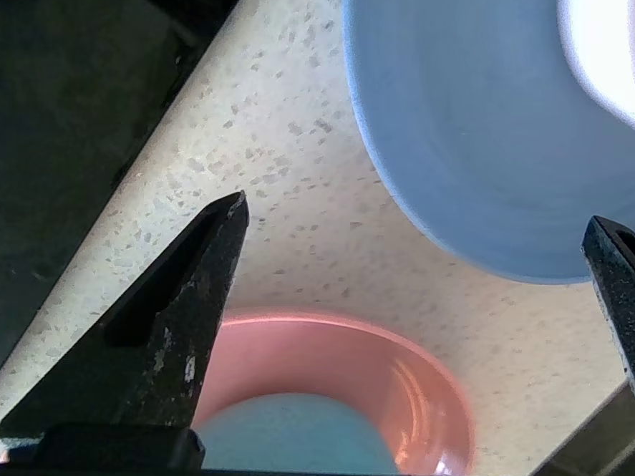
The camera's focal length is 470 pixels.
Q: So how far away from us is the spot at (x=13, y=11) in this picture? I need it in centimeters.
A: 13.9
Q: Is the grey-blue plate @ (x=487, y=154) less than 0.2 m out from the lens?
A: yep
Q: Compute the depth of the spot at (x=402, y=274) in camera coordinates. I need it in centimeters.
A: 19.7
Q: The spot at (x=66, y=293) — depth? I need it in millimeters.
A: 177
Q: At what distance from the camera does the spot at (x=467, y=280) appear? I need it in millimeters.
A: 203
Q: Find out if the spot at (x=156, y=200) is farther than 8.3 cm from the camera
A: yep
